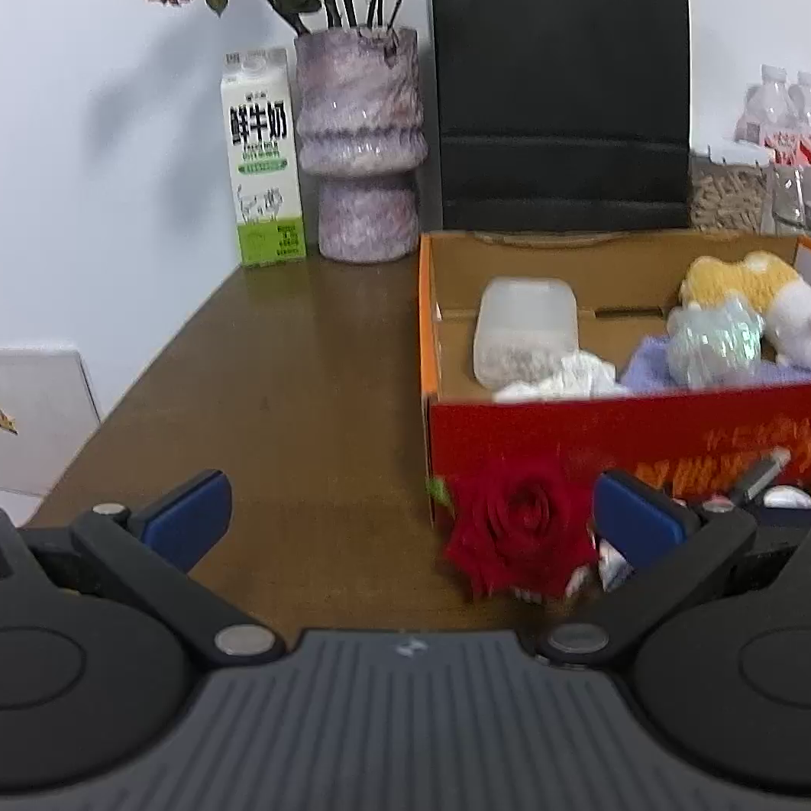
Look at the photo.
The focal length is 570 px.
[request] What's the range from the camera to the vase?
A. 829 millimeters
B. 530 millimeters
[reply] B
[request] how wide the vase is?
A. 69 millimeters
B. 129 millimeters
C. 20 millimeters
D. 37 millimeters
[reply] B
